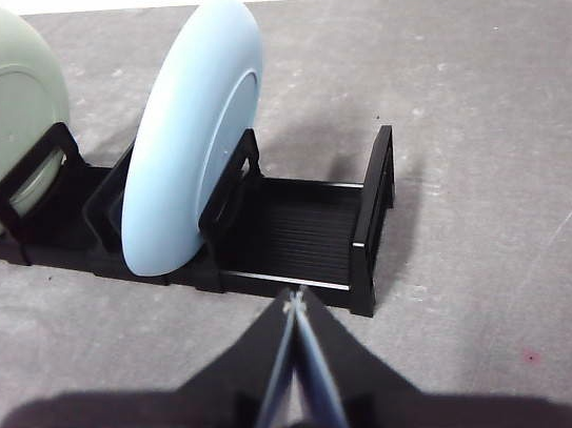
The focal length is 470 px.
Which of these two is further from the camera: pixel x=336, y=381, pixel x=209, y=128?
pixel x=209, y=128
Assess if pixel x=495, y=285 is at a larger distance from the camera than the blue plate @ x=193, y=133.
yes
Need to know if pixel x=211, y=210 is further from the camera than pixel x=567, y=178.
no
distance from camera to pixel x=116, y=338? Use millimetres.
356 millimeters
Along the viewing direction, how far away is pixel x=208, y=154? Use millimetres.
274 millimeters
